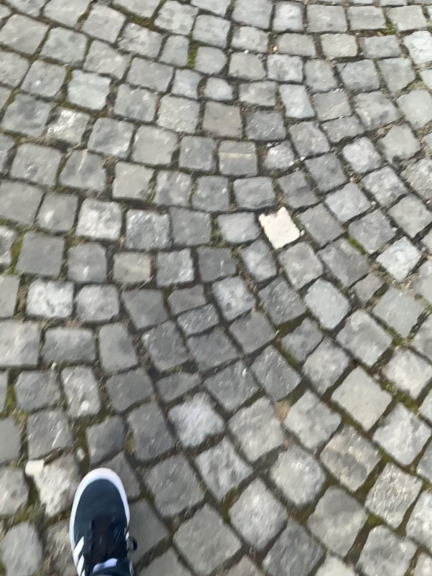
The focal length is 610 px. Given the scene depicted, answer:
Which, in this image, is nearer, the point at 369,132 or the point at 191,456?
the point at 191,456

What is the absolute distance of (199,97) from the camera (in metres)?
1.45

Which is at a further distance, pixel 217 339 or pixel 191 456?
pixel 217 339

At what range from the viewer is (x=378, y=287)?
4.49 feet

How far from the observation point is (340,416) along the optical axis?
1265mm

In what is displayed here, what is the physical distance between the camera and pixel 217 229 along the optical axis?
4.41 ft

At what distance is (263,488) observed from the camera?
1.20 m

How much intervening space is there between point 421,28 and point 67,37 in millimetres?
927

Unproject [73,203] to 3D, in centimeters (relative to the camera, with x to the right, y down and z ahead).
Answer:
(-31, -18, 130)

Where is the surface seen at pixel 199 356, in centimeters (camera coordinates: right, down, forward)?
(-3, 14, 126)

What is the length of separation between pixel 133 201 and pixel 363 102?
2.12ft

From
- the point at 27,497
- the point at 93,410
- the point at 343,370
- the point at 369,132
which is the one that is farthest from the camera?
the point at 369,132

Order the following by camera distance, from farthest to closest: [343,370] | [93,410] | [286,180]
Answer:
1. [286,180]
2. [343,370]
3. [93,410]

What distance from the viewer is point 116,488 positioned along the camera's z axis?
1120 mm

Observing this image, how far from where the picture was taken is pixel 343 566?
1181mm

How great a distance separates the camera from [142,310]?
1263 mm

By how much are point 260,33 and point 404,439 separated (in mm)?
1029

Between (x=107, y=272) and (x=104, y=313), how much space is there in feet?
0.28

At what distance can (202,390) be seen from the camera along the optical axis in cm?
123

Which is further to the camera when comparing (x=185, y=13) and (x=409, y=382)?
(x=185, y=13)

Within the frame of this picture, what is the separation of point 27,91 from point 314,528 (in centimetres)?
112

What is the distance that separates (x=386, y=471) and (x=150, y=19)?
117 cm

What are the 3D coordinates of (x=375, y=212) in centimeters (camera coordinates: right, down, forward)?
(37, -18, 143)
